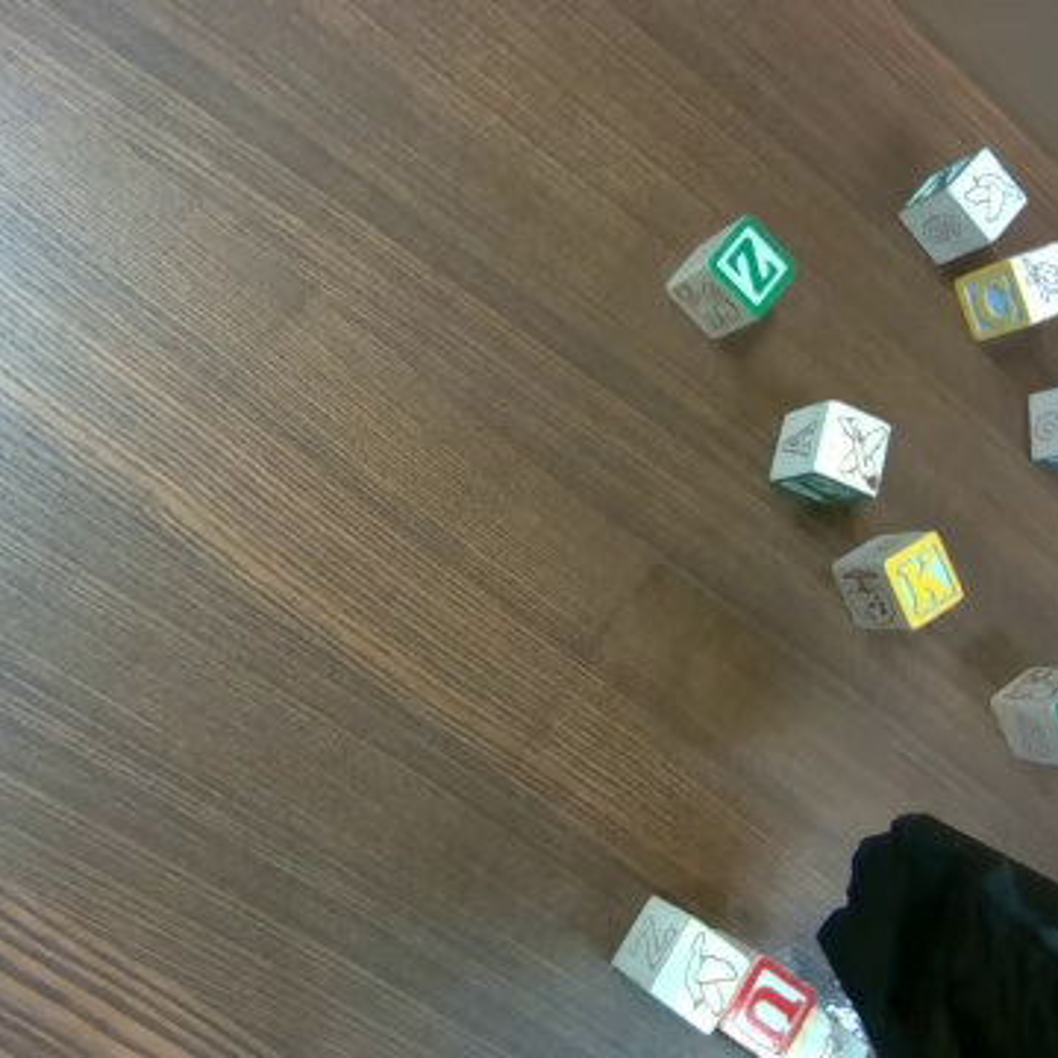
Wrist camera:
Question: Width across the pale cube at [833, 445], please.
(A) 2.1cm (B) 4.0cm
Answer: B

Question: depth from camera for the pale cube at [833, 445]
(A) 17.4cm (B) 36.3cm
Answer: B

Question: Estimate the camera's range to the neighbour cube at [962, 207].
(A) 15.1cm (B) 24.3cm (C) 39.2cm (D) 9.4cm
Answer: C

